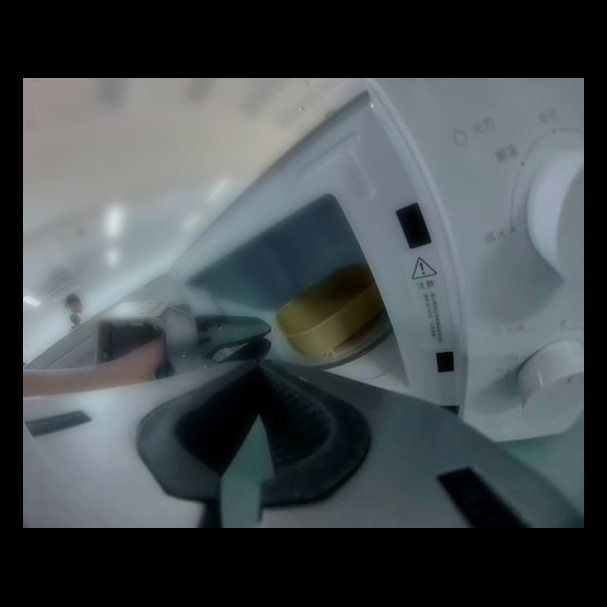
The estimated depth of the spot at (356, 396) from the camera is 0.077 metres.
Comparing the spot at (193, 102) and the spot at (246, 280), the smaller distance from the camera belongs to the spot at (246, 280).
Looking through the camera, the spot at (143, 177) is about 1.371 metres away.
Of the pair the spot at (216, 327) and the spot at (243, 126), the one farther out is the spot at (243, 126).
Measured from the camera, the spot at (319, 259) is 0.430 metres away.
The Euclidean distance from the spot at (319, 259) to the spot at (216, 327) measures 0.295 metres.
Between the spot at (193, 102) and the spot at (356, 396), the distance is 4.190 metres.
